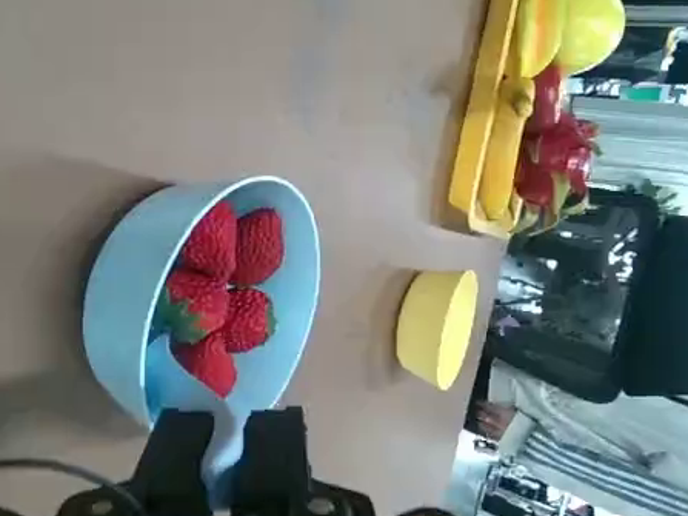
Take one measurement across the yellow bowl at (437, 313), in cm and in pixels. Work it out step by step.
Physical span ~ 10.1 cm
Edge pixels: (422, 378), (446, 271)
Span in the image = sqrt((446 - 422)**2 + (378 - 271)**2) = 110 px
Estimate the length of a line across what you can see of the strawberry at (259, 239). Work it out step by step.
Physical span ~ 3.4 cm
Edge pixels: (254, 284), (264, 208)
Span in the image = sqrt((264 - 254)**2 + (284 - 208)**2) = 77 px
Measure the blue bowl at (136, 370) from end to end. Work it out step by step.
Physical span ~ 10.9 cm
Edge pixels: (129, 412), (286, 182)
Span in the image = sqrt((286 - 129)**2 + (412 - 182)**2) = 278 px
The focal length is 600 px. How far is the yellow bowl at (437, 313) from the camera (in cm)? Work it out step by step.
Depth = focal length * physical span / span in the image = 600 * 10.1 / 110 = 55.1 cm
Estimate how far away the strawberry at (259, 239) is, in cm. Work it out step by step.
Depth = focal length * physical span / span in the image = 600 * 3.4 / 77 = 26.5 cm
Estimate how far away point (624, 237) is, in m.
4.587
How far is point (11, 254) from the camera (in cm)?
20.1
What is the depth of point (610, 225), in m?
4.596
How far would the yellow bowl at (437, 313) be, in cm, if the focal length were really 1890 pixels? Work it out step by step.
Depth = focal length * physical span / span in the image = 1890 * 10.1 / 110 = 173.5 cm
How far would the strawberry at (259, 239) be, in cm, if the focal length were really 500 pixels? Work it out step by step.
Depth = focal length * physical span / span in the image = 500 * 3.4 / 77 = 22.1 cm
